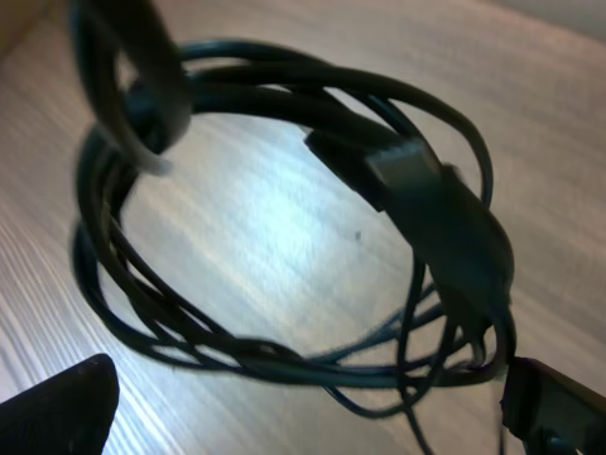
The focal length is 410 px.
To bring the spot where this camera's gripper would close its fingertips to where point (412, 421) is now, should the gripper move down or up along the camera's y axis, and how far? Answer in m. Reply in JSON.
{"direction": "down", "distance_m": 0.115}

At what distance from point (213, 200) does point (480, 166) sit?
262 mm

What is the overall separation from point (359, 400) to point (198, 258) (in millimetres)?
205

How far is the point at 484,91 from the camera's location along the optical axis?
1.242 ft

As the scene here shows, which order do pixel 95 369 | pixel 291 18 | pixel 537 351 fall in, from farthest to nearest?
1. pixel 291 18
2. pixel 537 351
3. pixel 95 369

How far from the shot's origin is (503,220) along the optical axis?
33.9 centimetres

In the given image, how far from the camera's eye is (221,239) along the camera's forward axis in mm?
417

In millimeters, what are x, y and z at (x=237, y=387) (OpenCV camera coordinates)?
(-57, 142, 365)

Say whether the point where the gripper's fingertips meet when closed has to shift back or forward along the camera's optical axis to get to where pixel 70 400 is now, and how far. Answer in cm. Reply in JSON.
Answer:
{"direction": "back", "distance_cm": 1.7}

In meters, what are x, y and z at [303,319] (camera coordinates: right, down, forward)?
(0.001, 0.082, 0.366)

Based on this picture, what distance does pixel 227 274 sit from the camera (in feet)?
1.32

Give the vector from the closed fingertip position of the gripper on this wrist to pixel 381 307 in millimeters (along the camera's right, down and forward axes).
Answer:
(65, 34, 253)

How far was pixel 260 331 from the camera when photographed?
37.4 centimetres

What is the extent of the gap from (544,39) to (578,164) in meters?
0.13

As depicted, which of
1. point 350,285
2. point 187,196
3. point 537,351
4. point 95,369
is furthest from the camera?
point 187,196

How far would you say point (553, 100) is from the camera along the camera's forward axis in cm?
35.6

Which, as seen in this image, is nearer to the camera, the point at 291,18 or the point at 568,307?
the point at 568,307

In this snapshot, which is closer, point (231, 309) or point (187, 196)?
point (231, 309)

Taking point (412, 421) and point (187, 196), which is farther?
point (187, 196)

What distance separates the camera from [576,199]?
326 millimetres

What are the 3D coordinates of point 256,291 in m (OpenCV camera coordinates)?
(-0.043, 0.060, 0.388)

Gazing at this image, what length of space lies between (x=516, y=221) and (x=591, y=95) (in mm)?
134

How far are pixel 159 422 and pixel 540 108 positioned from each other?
17.65 inches

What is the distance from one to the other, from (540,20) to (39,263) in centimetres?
59.4

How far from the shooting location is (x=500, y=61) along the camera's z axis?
0.38 m

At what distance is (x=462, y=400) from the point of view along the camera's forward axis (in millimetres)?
309

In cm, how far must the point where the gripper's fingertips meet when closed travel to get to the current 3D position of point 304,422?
27.5
